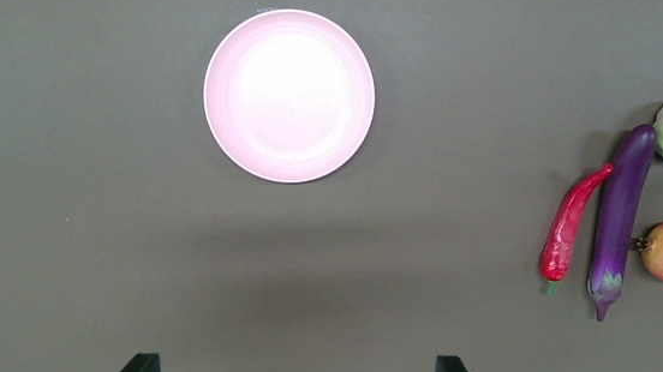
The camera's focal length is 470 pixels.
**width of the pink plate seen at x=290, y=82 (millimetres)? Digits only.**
197

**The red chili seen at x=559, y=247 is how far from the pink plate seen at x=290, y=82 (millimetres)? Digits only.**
392

